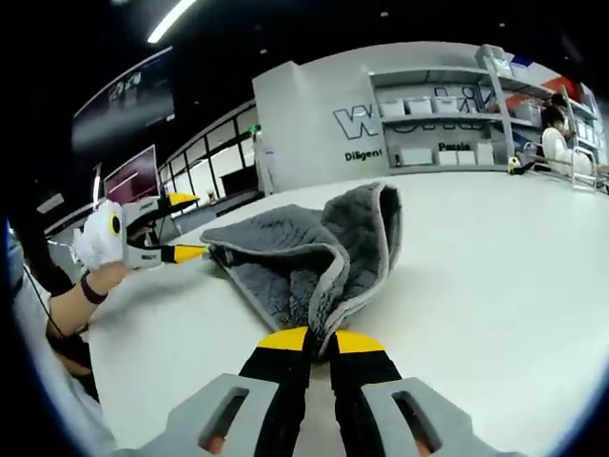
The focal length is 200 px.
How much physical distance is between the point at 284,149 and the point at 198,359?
2.949 metres

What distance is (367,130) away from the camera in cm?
236.1

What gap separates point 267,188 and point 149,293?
2548mm

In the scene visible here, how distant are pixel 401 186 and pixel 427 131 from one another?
216.9 cm

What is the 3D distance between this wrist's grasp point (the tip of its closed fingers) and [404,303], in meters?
0.065

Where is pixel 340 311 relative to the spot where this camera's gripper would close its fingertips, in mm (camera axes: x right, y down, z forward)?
(2, -15, -23)

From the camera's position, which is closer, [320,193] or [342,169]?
[320,193]

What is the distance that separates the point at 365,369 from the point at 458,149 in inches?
115.18

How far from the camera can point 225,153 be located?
3850mm

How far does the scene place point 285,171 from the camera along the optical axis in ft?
9.283

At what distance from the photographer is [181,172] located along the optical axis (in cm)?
459.6

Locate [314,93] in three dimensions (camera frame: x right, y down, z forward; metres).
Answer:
(-0.018, -2.043, 2.336)

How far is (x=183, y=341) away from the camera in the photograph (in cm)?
14.4

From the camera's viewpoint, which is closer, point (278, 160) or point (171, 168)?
point (278, 160)

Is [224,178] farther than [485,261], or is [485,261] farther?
[224,178]

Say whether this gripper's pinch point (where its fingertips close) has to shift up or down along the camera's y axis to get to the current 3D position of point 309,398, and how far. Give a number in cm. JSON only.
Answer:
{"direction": "down", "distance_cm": 3.7}

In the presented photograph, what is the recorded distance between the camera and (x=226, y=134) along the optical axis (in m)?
3.644

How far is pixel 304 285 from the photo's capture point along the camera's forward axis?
15.0 cm

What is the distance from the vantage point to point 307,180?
2.837m

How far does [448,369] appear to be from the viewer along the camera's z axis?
0.079 m

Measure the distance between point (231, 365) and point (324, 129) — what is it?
2.904m

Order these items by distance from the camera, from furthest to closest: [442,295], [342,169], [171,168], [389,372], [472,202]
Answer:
[171,168] → [342,169] → [472,202] → [442,295] → [389,372]

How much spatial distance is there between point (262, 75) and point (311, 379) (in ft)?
11.433

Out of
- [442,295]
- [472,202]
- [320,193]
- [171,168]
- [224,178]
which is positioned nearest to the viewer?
[442,295]

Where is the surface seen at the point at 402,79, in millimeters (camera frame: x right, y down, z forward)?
(1041, -1888, 1683)

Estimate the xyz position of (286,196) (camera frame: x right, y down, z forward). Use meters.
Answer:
(-0.144, -0.205, 0.989)

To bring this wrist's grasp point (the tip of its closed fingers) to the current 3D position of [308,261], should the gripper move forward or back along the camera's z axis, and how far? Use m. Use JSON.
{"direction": "forward", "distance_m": 0.036}
